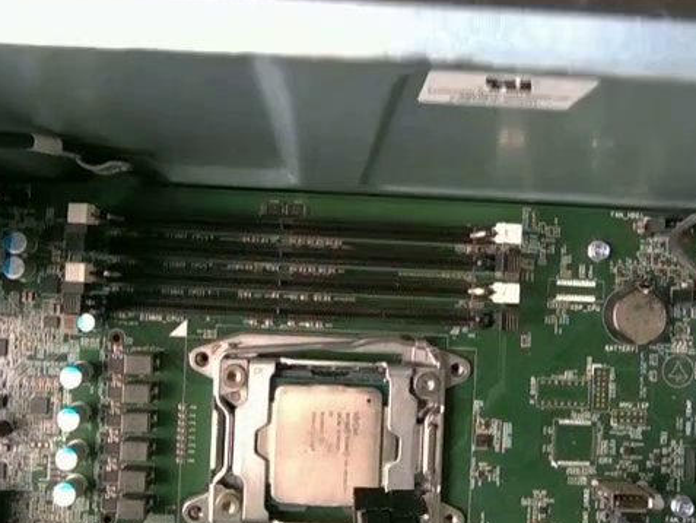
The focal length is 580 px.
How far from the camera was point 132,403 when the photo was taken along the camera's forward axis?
8.17 inches

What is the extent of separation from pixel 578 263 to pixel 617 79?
0.160m

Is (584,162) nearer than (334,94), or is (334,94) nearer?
(334,94)

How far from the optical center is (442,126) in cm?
13.3

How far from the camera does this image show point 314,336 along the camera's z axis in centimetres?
21.2

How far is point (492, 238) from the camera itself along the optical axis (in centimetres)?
20.4

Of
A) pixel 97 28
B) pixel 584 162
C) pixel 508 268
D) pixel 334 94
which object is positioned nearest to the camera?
pixel 97 28

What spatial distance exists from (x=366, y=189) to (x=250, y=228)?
0.045 m

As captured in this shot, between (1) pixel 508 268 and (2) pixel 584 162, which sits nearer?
(2) pixel 584 162

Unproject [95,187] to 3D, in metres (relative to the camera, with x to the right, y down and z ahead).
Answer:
(-0.094, -0.027, 0.213)

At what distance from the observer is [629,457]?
216 mm

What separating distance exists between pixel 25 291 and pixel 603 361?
0.711 feet

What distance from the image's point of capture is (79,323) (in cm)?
20.3

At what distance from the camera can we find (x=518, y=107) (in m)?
0.117

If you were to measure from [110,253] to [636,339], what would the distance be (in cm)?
19.5

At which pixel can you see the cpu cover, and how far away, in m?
(425, 428), 0.208 m

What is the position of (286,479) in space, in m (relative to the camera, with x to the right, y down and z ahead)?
(-0.022, 0.078, 0.203)

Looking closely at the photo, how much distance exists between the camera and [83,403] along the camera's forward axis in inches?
8.21
